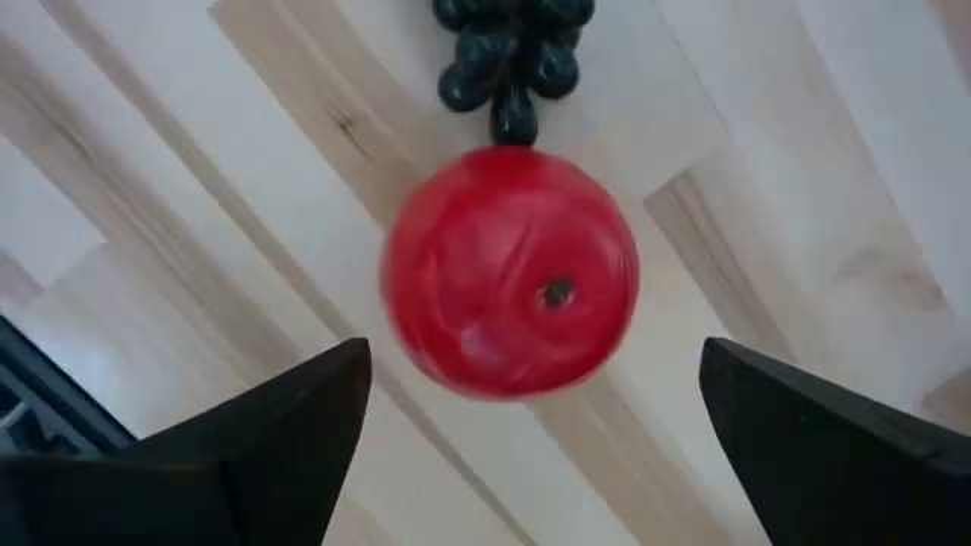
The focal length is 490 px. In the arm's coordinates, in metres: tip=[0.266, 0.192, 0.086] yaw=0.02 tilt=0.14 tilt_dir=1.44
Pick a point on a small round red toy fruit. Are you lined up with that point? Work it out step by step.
Small round red toy fruit: pixel (510, 275)
Spot straight below the gripper: (530, 337)
Gap right in the image ≈ -0.005 m
Gap up in the image ≈ 0.015 m
Image right, in the arm's axes = (cos(yaw), sin(yaw)) = (cos(0.02), sin(0.02)) = (1.000, 0.020)
Image up, in the arm's axes = (-sin(yaw), cos(yaw)) = (-0.020, 1.000)
Move = gap right · image right + gap up · image up = -0.005 · (1.000, 0.020) + 0.015 · (-0.020, 1.000) = (-0.005, 0.015) m
Target = tip + move = (0.266, 0.192) + (-0.005, 0.015) = (0.261, 0.207) m
Length of the move = √((-0.005)² + 0.015²) = 0.016 m
Lined up (within 0.02 m)? 0.016 < 0.02, so yes
